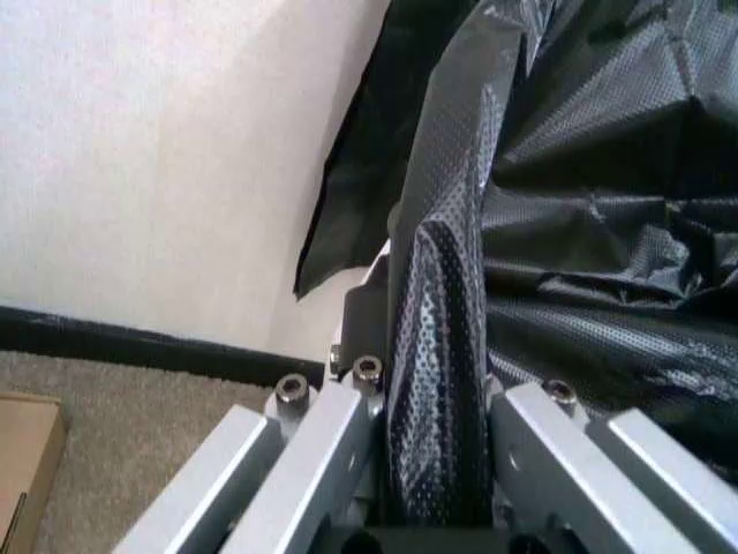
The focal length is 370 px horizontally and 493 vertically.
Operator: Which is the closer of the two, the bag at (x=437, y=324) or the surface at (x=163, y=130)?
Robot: the bag at (x=437, y=324)
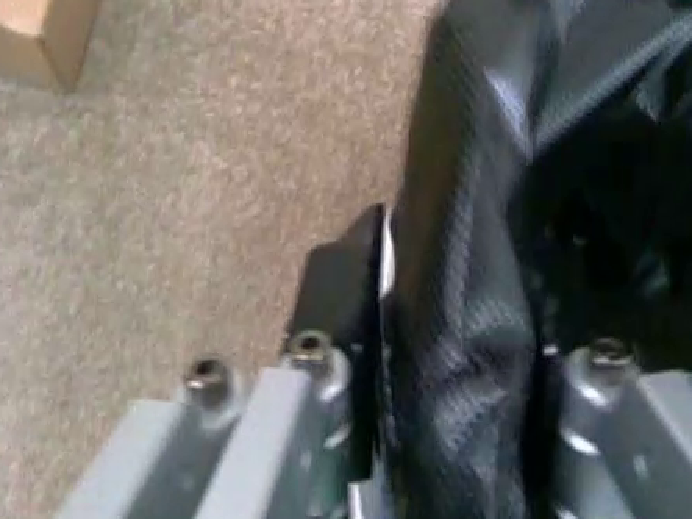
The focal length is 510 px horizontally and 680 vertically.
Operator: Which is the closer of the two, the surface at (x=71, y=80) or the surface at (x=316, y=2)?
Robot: the surface at (x=71, y=80)
